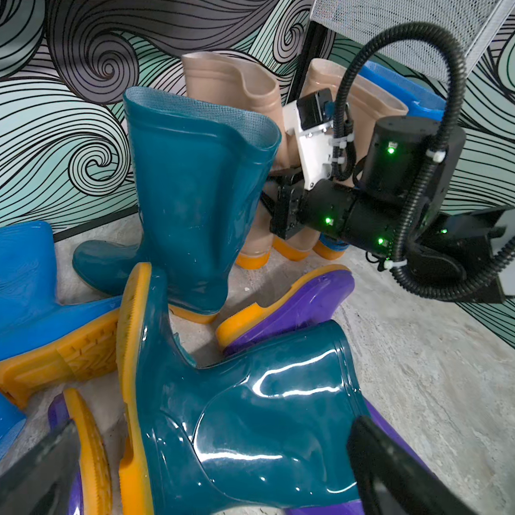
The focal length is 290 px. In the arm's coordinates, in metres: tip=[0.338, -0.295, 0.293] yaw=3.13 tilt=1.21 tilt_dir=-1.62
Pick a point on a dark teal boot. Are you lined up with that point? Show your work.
Dark teal boot: at (253, 423)
Spot straight below the gripper: (187, 502)
Error right in the picture ≈ 0.063 m
Error up in the picture ≈ 0.060 m
Picture right, in the arm's axes = (cos(yaw), sin(yaw)) = (cos(3.13), sin(3.13)) = (-1.000, 0.012)
Picture up, in the arm's axes = (-sin(yaw), cos(yaw)) = (-0.012, -1.000)
Move = error right × picture right + error up × picture up = 0.063 × (-1.000, 0.012) + 0.060 × (-0.012, -1.000) = (-0.064, -0.059) m
New position = tip + move = (0.338, -0.295) + (-0.064, -0.059) = (0.274, -0.354) m
Distance to move = √((-0.064)² + (-0.059)²) = 0.087 m
Lined up (within 0.02 m)? 0.087 ≥ 0.02, so no
